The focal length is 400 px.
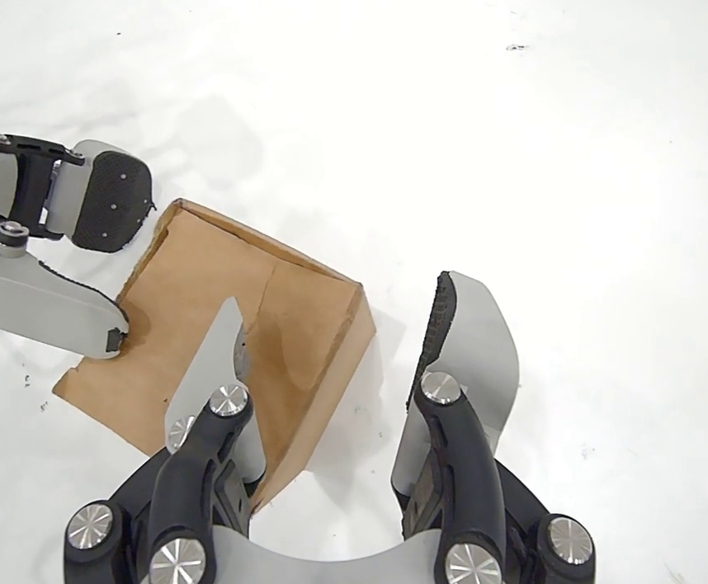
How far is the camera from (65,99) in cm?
26.8

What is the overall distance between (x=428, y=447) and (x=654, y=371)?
6.27 inches

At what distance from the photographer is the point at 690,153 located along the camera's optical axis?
202 millimetres

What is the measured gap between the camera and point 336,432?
0.19 meters

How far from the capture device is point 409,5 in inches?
9.81

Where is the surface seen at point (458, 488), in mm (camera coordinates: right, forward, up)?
(17, 66, -33)

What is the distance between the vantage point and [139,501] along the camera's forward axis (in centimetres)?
7.6

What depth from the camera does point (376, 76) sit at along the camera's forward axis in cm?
23.9

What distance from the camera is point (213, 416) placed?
0.273ft

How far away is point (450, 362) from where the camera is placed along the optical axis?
0.09 meters

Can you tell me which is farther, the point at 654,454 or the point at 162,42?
the point at 162,42

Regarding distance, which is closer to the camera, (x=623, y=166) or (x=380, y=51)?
(x=623, y=166)

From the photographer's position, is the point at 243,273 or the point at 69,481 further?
the point at 69,481

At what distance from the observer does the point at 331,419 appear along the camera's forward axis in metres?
0.19

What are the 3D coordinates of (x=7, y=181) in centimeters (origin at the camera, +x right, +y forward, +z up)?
(-15.1, 16.3, 4.8)

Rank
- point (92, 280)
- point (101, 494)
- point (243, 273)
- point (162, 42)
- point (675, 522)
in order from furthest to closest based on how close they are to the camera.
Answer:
point (162, 42), point (92, 280), point (101, 494), point (675, 522), point (243, 273)

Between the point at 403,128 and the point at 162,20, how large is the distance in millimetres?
200

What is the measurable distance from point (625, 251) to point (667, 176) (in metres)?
0.05

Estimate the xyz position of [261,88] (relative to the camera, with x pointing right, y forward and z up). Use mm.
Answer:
(-61, 248, 129)

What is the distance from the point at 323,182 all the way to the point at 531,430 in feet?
0.55

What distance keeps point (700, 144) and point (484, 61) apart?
0.416 feet

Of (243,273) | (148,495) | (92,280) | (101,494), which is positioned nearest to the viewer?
(148,495)

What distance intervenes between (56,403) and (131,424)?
0.418ft
